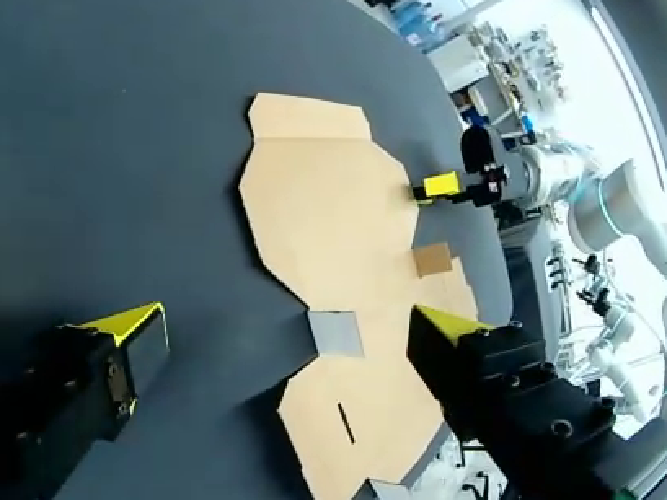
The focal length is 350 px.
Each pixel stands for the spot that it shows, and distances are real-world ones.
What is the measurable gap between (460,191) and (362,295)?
20.6cm

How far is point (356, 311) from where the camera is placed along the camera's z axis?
30.2 centimetres

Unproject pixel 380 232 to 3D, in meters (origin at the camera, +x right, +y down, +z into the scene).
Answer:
(0.049, -0.018, 0.358)

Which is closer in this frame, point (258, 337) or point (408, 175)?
point (258, 337)

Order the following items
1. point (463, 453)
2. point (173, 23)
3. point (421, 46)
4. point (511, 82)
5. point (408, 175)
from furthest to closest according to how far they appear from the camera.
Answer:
point (511, 82) > point (421, 46) > point (463, 453) > point (408, 175) > point (173, 23)

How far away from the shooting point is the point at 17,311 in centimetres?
11.1

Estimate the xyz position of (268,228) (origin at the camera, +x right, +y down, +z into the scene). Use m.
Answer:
(-0.046, -0.015, 0.242)

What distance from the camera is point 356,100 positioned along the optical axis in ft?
1.292

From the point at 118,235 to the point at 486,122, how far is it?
171.40 inches

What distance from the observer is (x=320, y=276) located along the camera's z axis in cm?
27.6

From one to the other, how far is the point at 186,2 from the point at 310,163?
7.42 inches

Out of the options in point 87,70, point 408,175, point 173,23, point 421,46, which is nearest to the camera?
point 87,70

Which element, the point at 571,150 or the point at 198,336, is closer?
the point at 198,336

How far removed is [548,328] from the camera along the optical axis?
1.298 m

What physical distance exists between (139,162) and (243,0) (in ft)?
0.761

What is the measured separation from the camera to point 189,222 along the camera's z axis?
0.653 ft

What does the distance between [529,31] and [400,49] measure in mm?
4764

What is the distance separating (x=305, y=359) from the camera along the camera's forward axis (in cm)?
24.8

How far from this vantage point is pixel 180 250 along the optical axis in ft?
0.625

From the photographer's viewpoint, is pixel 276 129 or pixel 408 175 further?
pixel 408 175

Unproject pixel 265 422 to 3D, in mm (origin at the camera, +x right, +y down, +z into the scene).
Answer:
(-41, 118, 209)

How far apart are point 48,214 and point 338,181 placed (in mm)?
248

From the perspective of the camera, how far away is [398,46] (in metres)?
0.607
